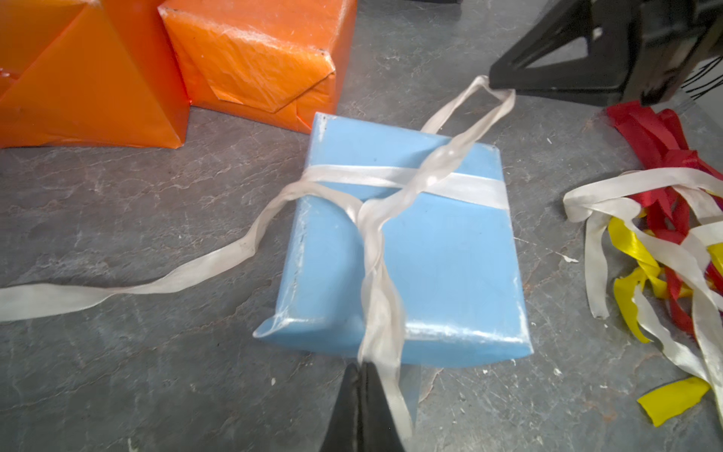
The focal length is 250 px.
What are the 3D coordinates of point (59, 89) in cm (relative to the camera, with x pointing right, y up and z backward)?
(-19.8, 8.6, -16.7)

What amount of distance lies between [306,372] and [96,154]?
24.5 cm

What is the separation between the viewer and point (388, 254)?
0.135 m

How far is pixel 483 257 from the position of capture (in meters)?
0.143

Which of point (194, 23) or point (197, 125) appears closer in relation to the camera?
point (194, 23)

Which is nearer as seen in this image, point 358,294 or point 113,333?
point 358,294

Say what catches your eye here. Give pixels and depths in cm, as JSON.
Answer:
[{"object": "white ribbon", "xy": [398, 180], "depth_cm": 15.4}, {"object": "light-blue gift box", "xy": [430, 254], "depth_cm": 13.9}]

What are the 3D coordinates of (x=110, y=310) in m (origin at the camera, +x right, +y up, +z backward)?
(-0.169, -0.052, -0.172)

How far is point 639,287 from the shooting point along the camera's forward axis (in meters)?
0.216

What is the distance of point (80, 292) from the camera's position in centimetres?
17.1

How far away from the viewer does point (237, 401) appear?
16.3cm

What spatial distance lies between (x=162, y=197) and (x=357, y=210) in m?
0.177

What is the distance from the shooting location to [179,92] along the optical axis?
0.223 meters

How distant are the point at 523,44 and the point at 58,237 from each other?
360 millimetres

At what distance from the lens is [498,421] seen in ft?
0.596

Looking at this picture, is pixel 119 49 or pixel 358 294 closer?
pixel 358 294

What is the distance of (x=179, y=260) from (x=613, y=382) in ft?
1.179

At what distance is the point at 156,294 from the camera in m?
0.180
